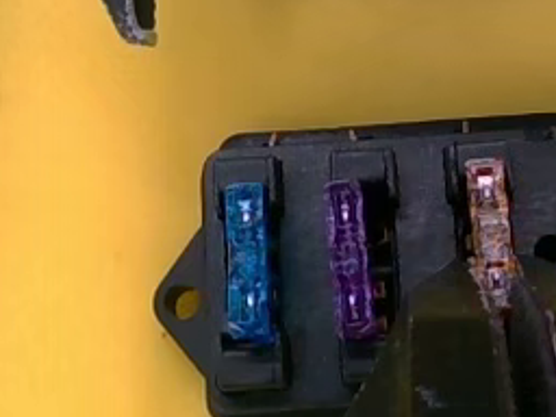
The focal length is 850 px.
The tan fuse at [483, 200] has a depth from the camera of 4.1 in.
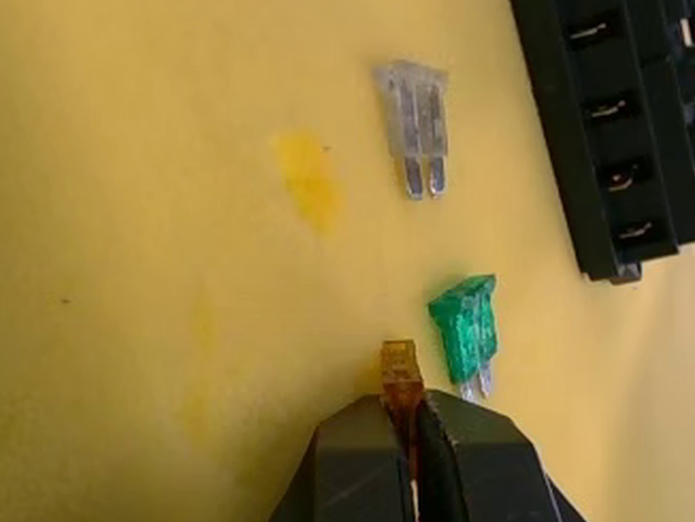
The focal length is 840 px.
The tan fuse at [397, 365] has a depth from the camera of 4.1 in.
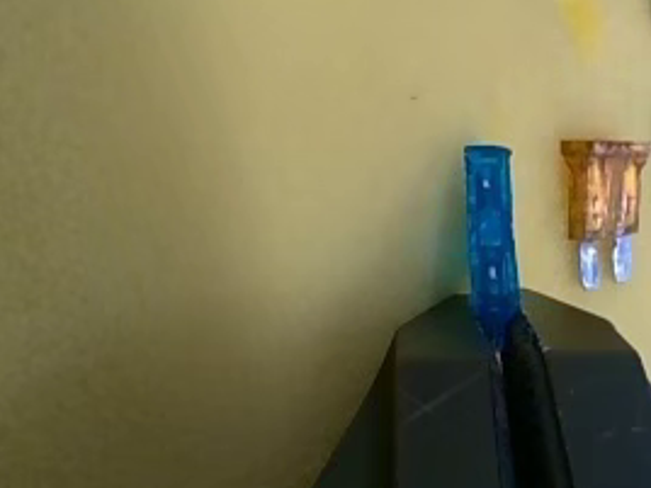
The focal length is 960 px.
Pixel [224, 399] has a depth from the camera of 3.0 in.
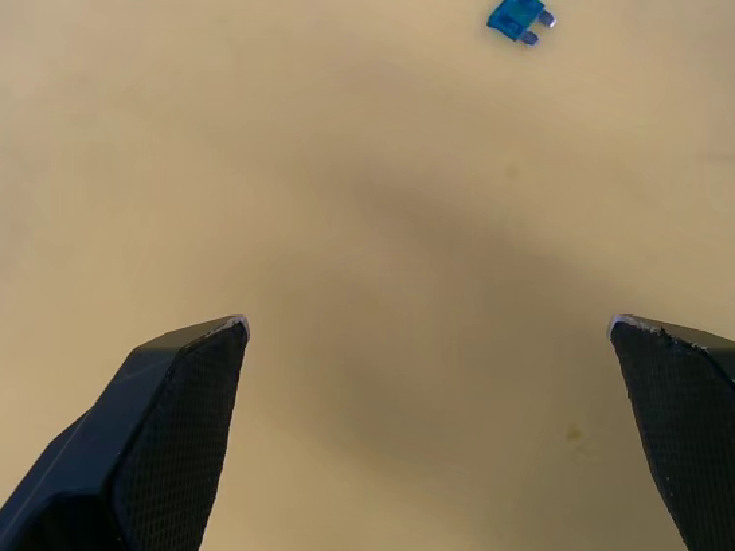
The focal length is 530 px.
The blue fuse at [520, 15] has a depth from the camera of 7.2 in.
